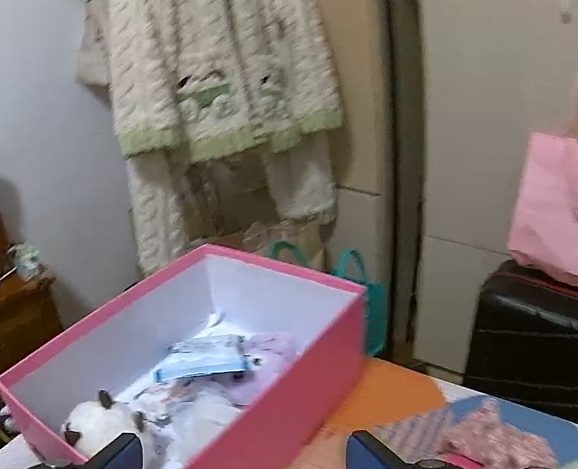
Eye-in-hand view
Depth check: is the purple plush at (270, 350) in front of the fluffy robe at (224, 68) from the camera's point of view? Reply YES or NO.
YES
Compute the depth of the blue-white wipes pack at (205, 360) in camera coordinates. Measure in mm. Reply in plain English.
The distance from the camera to the blue-white wipes pack at (205, 360) is 422mm.
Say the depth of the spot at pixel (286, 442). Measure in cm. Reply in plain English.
Measured from the camera, the spot at pixel (286, 442) is 37.7cm away.
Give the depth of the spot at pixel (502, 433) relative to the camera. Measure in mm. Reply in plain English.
In camera coordinates, the spot at pixel (502, 433) has a depth of 337mm.
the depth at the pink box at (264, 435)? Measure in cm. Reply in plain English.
The pink box at (264, 435) sits 34.1cm from the camera.
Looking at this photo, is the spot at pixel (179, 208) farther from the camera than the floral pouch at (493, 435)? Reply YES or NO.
YES
